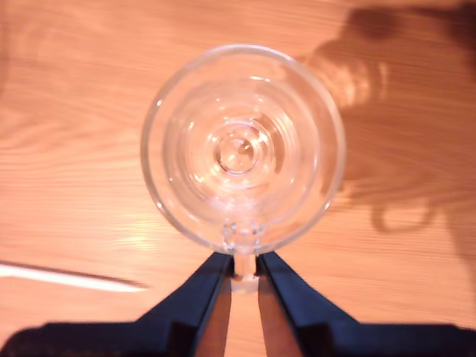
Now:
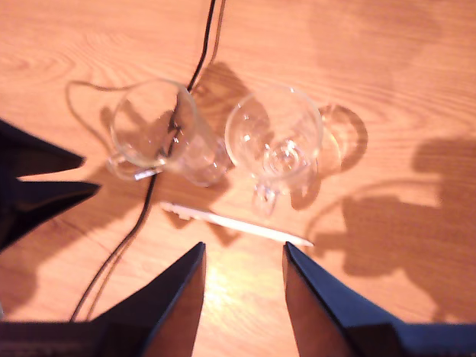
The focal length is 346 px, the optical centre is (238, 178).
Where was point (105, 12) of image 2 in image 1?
out of view
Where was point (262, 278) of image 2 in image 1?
hidden
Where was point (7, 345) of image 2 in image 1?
on the gripper
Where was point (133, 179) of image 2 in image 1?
out of view
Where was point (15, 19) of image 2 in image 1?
out of view
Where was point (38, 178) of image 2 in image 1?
out of view
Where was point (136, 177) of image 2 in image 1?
out of view
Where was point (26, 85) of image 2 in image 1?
out of view
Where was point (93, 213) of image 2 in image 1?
out of view
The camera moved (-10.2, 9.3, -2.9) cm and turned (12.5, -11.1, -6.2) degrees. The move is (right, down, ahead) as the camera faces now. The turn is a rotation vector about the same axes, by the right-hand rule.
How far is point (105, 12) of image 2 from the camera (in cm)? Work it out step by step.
Match in image 1: out of view, so can't triangulate
Depth by eye: about 40.7 cm
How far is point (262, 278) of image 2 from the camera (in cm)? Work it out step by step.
Match in image 1: hidden, so can't triangulate
Depth by eye: about 31.5 cm
